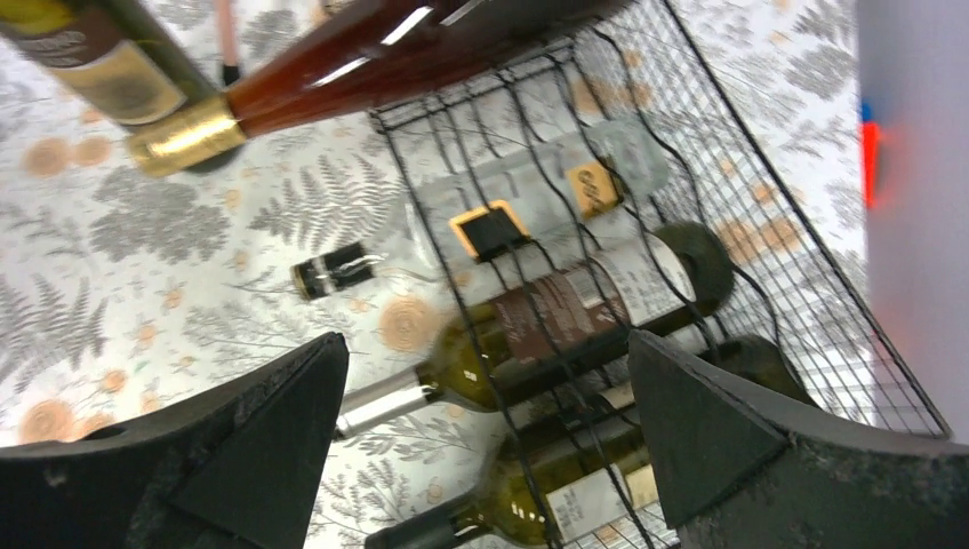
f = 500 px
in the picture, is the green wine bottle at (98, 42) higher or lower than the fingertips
In the picture, the green wine bottle at (98, 42) appears higher than the fingertips.

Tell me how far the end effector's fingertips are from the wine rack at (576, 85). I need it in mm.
The gap is 372 millimetres.

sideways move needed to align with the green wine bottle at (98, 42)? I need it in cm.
About 23.1 centimetres left.

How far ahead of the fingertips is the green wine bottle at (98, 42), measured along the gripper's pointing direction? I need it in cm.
Around 21.1 centimetres to go.

